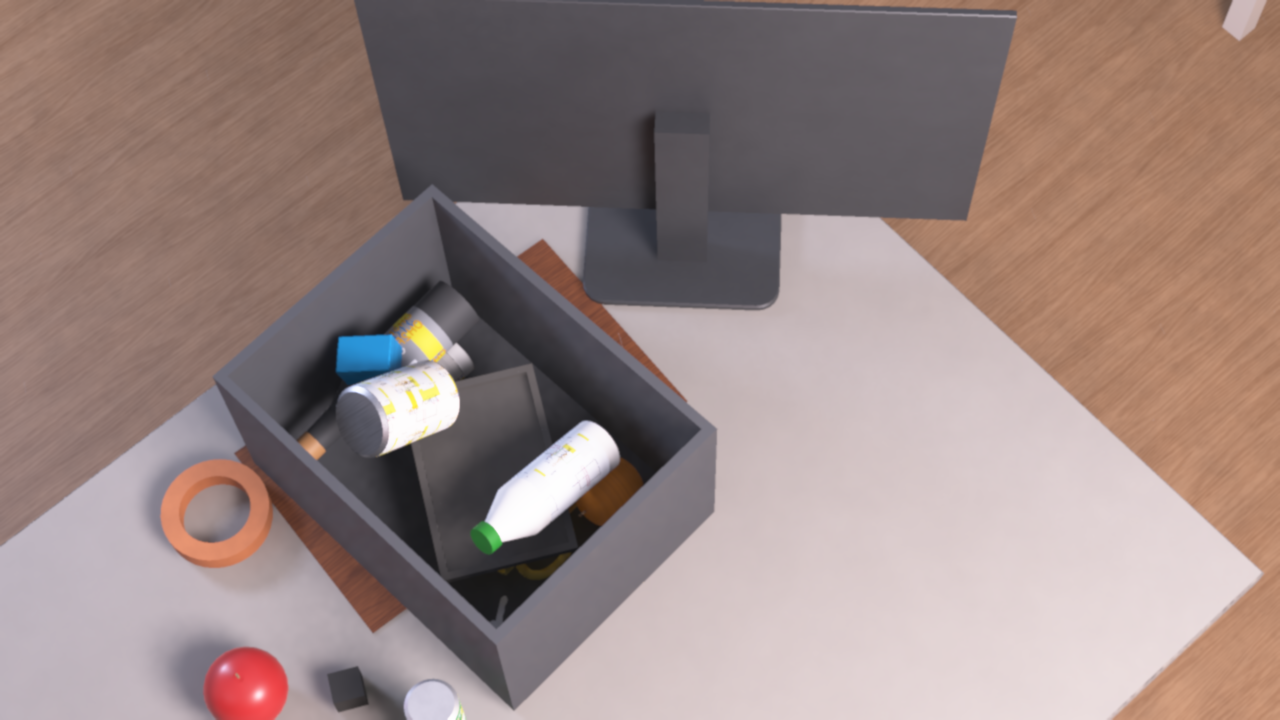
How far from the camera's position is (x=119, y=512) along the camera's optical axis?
7.269 ft

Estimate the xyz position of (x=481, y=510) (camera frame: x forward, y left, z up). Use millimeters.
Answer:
(2116, 162, -154)

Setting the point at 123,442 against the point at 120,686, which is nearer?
the point at 120,686

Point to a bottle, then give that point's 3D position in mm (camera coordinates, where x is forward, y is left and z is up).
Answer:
(547, 486), at (2019, 90, -124)

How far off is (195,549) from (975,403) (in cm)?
84.9

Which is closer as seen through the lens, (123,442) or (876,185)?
(876,185)

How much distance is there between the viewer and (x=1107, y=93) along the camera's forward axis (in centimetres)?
312.6

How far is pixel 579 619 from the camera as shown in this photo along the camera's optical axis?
2072 millimetres

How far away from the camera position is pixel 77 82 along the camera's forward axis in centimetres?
317.2

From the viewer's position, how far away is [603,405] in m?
2.189

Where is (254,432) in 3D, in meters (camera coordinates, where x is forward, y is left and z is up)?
(2.087, 0.389, -0.073)

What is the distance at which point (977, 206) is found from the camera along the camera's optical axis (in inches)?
119.91

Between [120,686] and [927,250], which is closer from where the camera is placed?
[120,686]

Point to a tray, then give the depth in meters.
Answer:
[482,466], 2.134 meters

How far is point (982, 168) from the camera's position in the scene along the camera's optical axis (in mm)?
3074

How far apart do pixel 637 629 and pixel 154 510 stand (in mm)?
535

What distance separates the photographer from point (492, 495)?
212.2 centimetres

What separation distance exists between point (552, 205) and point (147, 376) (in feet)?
3.051

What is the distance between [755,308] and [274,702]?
675mm
